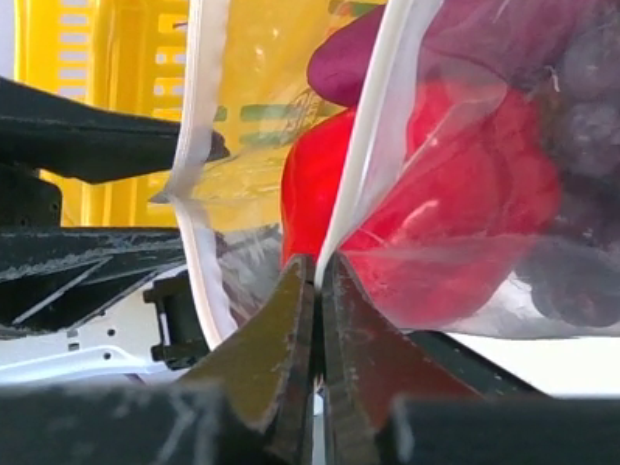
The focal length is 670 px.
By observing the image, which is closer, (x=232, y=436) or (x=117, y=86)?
(x=232, y=436)

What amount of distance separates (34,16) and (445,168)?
1.527ft

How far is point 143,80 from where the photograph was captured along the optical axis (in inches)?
12.04

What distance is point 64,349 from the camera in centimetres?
62.0

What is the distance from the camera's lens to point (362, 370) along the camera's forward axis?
8.3cm

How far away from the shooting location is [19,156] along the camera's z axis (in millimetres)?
232

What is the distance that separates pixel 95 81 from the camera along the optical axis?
11.71 inches

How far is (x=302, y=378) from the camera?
8.2 cm

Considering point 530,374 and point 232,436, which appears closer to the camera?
point 232,436

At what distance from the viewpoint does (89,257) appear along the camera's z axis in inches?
8.53

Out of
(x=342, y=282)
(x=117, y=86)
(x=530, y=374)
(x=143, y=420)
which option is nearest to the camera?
(x=143, y=420)

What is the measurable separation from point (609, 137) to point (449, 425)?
0.177 metres

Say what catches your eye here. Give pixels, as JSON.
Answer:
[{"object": "zipper", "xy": [414, 39]}]

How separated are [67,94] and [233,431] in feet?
1.857

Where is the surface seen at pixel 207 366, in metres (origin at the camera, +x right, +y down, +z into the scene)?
(-0.013, 0.016, 0.085)

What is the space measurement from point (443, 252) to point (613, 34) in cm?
8.0

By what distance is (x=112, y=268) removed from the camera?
23.3 cm

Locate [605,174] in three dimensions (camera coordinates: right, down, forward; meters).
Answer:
(0.085, -0.017, 0.189)
